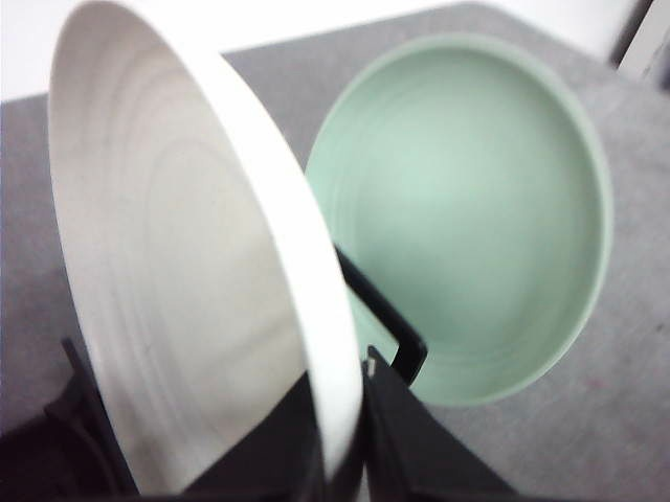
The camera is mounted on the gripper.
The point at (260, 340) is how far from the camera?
162 millimetres.
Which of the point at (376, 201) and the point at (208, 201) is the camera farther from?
The point at (376, 201).
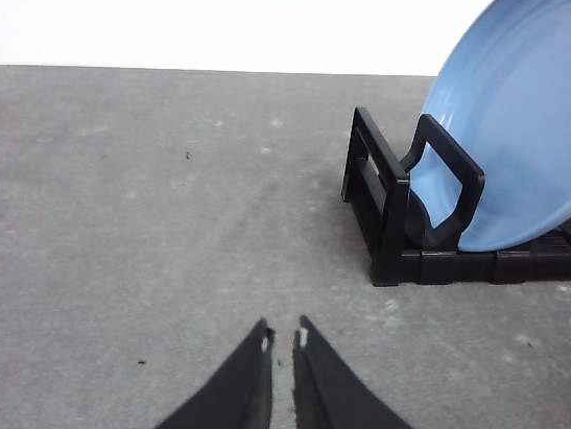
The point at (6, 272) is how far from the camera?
303 millimetres.
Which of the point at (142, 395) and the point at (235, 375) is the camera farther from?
The point at (142, 395).
